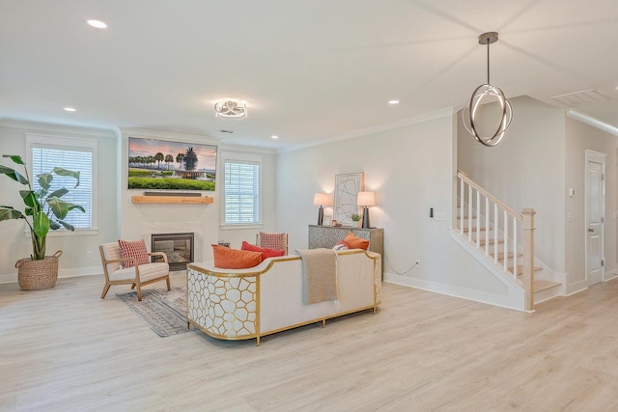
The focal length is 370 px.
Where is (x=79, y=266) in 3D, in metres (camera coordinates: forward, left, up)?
(6.79, 4.22, -1.12)

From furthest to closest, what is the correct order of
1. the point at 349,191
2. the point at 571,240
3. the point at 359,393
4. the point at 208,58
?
the point at 349,191, the point at 571,240, the point at 208,58, the point at 359,393

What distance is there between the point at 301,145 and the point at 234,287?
5331 mm

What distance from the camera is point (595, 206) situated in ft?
19.6

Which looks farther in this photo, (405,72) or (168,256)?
(168,256)

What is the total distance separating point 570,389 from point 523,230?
7.73 ft

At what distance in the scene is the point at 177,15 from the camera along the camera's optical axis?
272cm

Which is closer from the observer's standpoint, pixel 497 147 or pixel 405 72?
pixel 405 72

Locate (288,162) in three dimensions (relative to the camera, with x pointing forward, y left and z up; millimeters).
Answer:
(8742, 492, 1030)

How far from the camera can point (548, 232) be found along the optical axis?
17.8 feet

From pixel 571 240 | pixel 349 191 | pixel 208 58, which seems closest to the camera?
pixel 208 58

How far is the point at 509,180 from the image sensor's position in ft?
19.4

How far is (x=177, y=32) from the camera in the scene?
2.97m

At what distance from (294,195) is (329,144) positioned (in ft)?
5.31

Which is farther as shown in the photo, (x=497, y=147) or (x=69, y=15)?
(x=497, y=147)

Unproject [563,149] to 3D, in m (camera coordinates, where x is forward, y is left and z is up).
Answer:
(5.27, -3.63, 0.81)

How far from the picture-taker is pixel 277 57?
137 inches

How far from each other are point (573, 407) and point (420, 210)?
361 centimetres

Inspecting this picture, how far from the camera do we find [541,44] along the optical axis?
3195 mm

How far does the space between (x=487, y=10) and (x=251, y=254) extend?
2.76 metres

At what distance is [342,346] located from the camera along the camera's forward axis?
3406mm

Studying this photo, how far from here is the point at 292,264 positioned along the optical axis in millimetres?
3631

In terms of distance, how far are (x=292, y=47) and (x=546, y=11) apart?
1947mm
